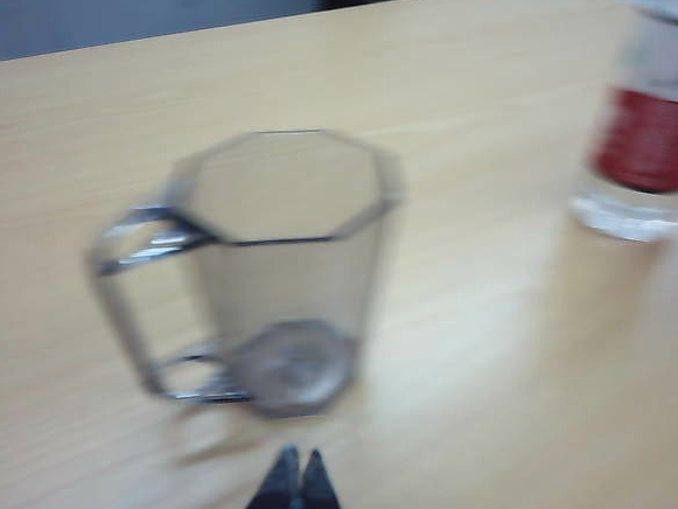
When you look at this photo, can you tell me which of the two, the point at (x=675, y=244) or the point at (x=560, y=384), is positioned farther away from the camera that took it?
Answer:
the point at (x=675, y=244)
